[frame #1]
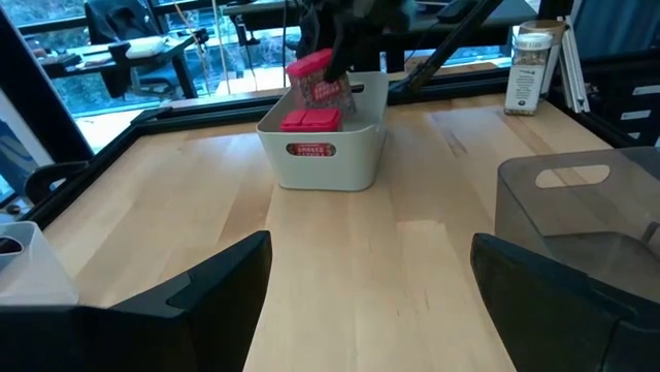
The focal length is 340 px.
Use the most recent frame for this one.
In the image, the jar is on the right.
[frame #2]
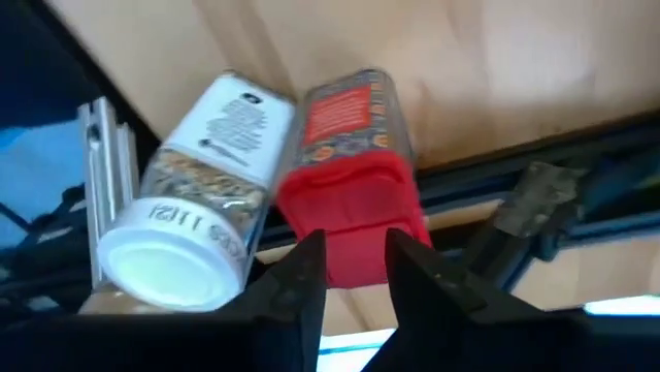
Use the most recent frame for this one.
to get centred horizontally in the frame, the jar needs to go right.
